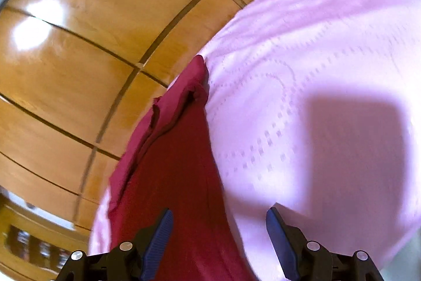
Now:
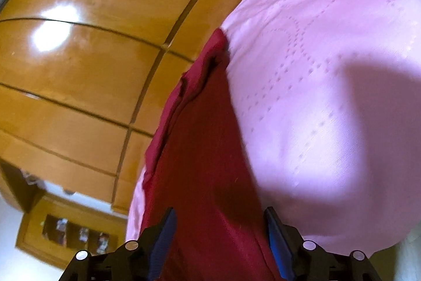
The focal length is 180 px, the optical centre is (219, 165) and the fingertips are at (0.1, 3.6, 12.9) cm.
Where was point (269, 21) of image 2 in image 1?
[258, 62]
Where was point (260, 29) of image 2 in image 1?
[248, 69]
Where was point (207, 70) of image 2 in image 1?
[184, 104]
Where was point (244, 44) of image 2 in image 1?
[227, 82]
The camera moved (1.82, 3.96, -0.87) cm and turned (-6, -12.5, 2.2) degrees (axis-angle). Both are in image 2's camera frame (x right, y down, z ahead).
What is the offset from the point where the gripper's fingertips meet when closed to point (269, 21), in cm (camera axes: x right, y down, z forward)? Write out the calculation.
Match in image 1: (258, 62)
Lens distortion: too large to triangulate
Estimated depth: about 18.0 cm
Right of the camera: about 6.8 cm
Down from the camera: about -19.7 cm
Offset = (right, down, depth) - fingertips = (6.8, -19.7, 18.0) - (0.1, 3.6, 12.9) = (6.7, -23.3, 5.1) cm
If I closed now, would that point be between the fingertips? no
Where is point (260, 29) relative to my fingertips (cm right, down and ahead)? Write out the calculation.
Match in image 1: (248, 69)
Lens distortion: too large to triangulate
Estimated depth: about 19.7 cm
Right of the camera: about 5.9 cm
Down from the camera: about -19.5 cm
Offset = (right, down, depth) - fingertips = (5.9, -19.5, 19.7) - (0.1, 3.6, 12.9) = (5.8, -23.1, 6.8) cm
If I closed now, would that point be between the fingertips? no
